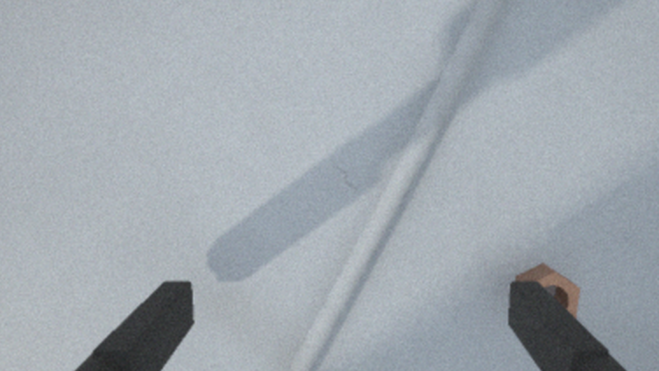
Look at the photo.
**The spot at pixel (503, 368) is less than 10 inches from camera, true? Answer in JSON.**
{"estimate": true}

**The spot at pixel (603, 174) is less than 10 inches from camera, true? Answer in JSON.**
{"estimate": true}

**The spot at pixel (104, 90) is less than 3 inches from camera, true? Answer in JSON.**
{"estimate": false}

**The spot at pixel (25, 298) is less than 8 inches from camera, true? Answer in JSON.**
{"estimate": true}

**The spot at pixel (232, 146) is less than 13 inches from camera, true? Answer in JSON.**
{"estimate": true}

